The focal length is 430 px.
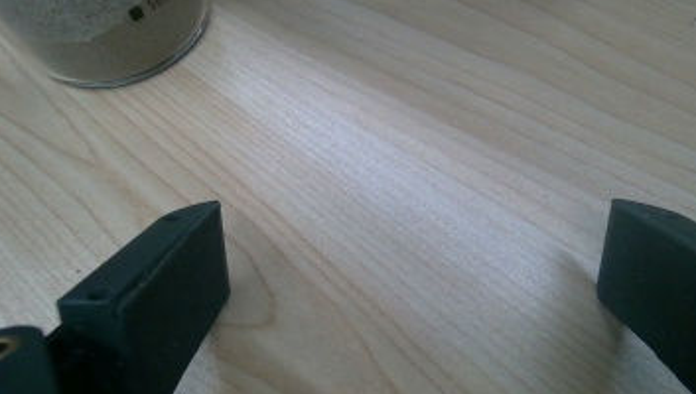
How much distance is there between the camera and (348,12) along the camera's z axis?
0.442 ft

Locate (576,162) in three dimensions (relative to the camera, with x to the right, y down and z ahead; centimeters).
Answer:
(5.8, -0.9, 10.5)

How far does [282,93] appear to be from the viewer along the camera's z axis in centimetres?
12.0

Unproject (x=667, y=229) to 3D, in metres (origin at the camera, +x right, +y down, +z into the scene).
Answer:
(0.050, 0.005, 0.065)

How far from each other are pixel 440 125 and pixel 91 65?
9.3 centimetres

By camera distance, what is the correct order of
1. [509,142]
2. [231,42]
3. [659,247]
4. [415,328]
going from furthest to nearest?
[231,42] → [509,142] → [415,328] → [659,247]

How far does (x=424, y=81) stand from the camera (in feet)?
0.393

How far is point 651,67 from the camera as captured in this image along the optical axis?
0.389ft

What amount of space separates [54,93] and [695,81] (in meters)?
0.181

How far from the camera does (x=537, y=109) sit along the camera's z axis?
11.3cm

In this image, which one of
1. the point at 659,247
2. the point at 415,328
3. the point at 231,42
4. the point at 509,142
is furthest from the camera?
the point at 231,42

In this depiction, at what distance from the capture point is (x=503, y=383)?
0.083m

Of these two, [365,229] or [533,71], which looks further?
[533,71]

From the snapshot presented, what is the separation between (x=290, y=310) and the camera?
92 millimetres

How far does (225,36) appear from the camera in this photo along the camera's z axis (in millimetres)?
132

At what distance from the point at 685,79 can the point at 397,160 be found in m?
0.088

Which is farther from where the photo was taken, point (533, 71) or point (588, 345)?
point (533, 71)

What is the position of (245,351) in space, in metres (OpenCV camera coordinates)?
(-0.021, 0.031, 0.088)

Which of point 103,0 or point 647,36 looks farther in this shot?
point 647,36

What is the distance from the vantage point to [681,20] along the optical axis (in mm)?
127

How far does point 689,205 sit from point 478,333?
6.2cm

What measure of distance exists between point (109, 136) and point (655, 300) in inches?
5.00
